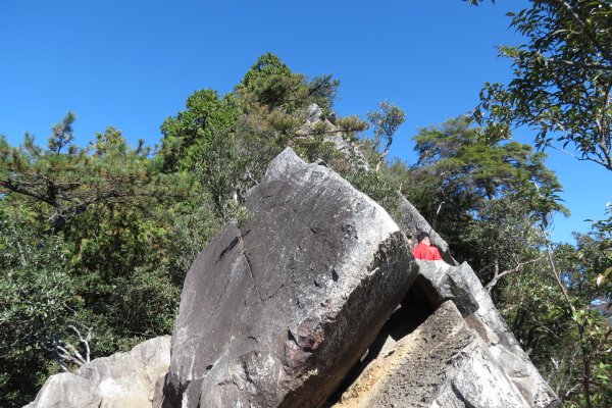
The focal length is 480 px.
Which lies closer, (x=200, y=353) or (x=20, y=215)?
(x=200, y=353)

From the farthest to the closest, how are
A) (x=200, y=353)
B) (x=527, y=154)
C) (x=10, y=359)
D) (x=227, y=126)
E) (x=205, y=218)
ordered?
(x=527, y=154) > (x=227, y=126) > (x=205, y=218) > (x=10, y=359) > (x=200, y=353)

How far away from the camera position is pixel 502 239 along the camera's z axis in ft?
70.9

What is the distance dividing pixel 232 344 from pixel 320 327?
1568mm

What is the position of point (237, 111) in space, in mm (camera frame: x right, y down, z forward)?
(-3421, -4586, 23625)

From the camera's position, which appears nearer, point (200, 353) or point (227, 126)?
point (200, 353)

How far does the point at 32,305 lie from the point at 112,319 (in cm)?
314

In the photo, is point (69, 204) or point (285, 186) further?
point (69, 204)

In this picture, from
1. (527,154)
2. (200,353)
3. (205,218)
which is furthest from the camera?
(527,154)

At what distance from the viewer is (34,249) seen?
12023 millimetres

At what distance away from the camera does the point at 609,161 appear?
4426mm

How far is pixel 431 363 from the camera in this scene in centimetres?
617

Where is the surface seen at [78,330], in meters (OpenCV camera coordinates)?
(-5.58, 3.11, 11.65)

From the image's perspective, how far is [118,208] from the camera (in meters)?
14.9

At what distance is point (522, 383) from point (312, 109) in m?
20.7

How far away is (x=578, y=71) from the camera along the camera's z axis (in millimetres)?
4777

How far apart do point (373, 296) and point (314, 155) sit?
46.5 feet

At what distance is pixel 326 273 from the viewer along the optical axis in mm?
5848

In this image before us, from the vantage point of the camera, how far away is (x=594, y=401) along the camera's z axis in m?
4.71

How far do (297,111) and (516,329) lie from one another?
13.6 m

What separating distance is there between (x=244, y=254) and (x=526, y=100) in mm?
4627

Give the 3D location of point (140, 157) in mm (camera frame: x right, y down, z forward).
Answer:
(-4561, -1277, 13086)

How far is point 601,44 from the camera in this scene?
4.47 meters
